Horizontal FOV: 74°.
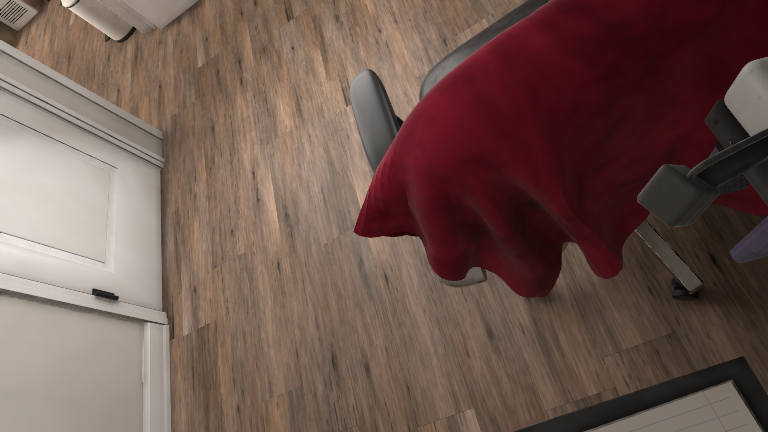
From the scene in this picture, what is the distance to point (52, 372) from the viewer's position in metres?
1.660

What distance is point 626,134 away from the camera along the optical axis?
1.454 feet

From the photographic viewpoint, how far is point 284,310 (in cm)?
183.9

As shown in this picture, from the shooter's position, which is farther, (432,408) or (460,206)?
(432,408)

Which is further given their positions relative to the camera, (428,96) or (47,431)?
(47,431)

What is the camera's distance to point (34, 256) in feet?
5.846

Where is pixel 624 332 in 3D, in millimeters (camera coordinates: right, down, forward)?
(595, 288, 1267)

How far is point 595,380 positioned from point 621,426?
0.776 m

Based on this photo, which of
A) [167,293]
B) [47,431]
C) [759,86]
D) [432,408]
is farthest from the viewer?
[167,293]

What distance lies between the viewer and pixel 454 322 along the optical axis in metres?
1.499

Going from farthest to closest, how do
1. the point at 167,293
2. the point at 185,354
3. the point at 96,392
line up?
1. the point at 167,293
2. the point at 185,354
3. the point at 96,392

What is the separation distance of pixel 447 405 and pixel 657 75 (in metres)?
1.218

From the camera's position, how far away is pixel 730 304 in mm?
1178

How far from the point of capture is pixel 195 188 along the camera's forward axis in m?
2.364

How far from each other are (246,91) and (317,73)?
426 millimetres

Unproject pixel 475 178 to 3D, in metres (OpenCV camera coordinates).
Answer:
(0.077, -0.032, 0.431)

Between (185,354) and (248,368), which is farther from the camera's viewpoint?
(185,354)

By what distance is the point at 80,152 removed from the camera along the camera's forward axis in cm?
216.9

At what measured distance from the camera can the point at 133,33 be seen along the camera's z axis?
3280 mm

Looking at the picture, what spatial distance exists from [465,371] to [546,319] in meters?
0.267

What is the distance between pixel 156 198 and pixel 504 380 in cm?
183.2

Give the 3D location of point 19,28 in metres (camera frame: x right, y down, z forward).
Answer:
(-3.122, -1.606, 4.387)

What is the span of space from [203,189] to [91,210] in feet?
1.492
